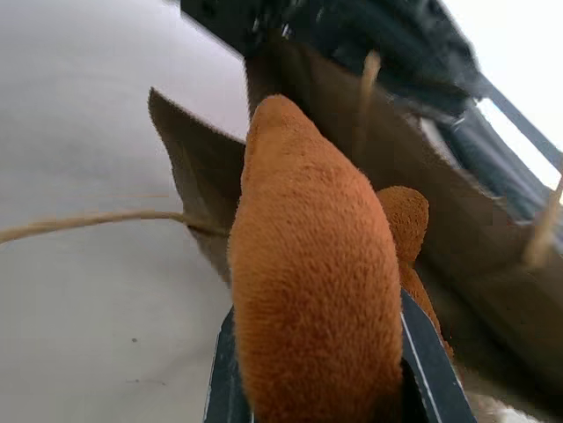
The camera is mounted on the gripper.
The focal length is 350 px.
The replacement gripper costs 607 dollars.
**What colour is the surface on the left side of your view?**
Pale grey

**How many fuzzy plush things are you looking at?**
One

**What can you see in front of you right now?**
A fuzzy orange-brown object is close to the camera, in front of a brown cardboard-like box with cord handles on a pale surface.

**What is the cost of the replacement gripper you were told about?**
607 dollars

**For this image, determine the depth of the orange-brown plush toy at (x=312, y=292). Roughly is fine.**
Depth: 0.05 m.

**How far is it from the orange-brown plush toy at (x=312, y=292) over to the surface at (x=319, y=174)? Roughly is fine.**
Close to 0.02 m.

